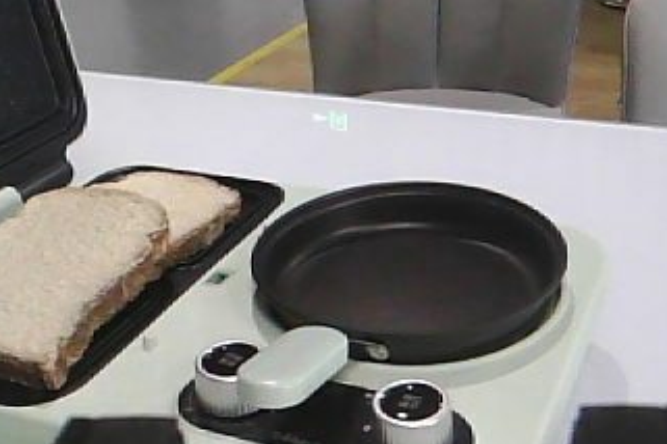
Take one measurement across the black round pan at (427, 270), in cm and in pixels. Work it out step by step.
Real size ~ 15.5 cm
Edges: (254, 273), (562, 273)
Size in pixels = 562 - 254 = 308 px
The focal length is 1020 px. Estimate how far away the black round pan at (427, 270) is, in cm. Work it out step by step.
Depth = focal length * real size / size in pixels = 1020 * 15.5 / 308 = 51.3 cm
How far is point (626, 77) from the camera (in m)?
1.233
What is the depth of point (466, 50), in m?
1.819
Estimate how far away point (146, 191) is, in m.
0.642
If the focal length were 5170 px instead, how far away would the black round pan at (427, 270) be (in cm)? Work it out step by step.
Depth = focal length * real size / size in pixels = 5170 * 15.5 / 308 = 260.2 cm
